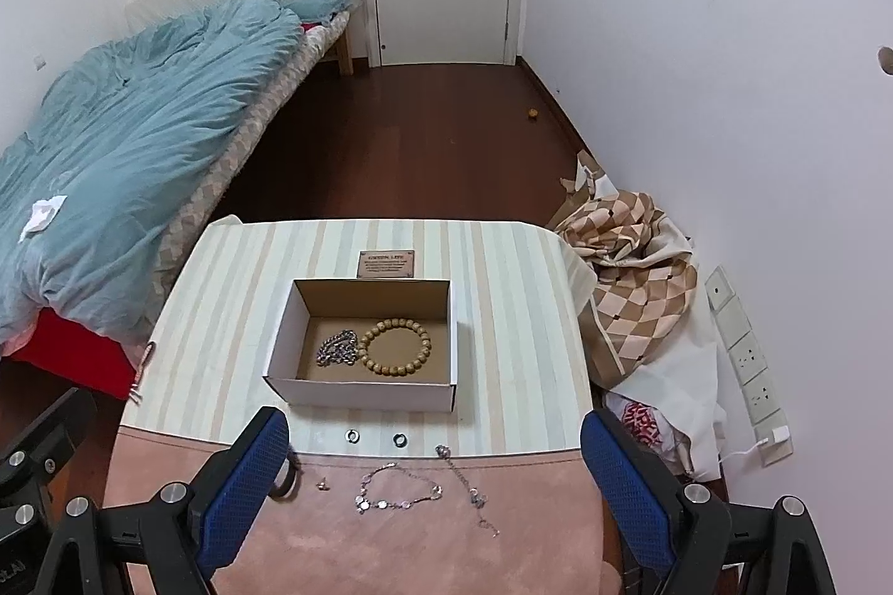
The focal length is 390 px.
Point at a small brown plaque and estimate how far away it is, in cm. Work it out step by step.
Position in the image: (387, 263)
Endpoints: (358, 265), (414, 264)
Size in pixels = sqrt((414 - 358)^2 + (265 - 264)^2) = 56 px
Physical size: about 7.6 cm
Depth = focal length * physical size / size in pixels = 390 * 7.6 / 56 = 52.9 cm
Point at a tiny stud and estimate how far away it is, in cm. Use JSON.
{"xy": [322, 483], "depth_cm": 34.4}
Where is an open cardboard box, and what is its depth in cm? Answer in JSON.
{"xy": [361, 397], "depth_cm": 36.1}
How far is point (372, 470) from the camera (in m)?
0.355
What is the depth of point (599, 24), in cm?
103.8
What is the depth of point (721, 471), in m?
0.636
